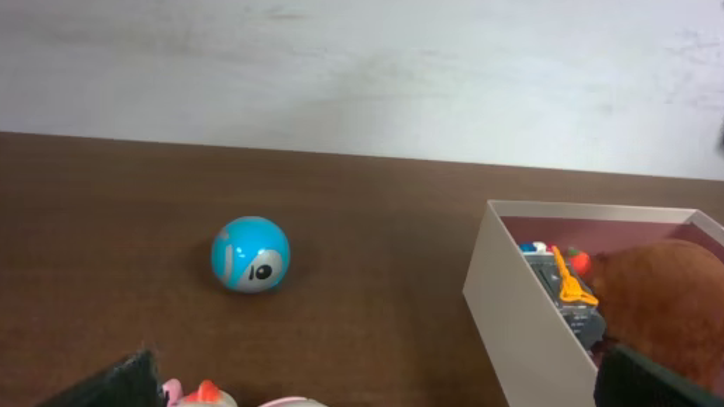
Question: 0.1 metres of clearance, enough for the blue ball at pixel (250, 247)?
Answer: yes

